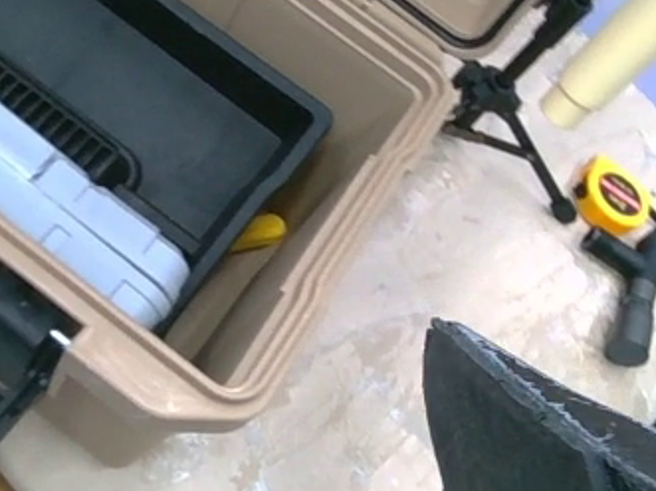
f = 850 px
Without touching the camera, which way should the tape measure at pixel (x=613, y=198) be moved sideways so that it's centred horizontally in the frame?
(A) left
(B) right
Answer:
A
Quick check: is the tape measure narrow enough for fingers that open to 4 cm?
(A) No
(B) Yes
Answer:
A
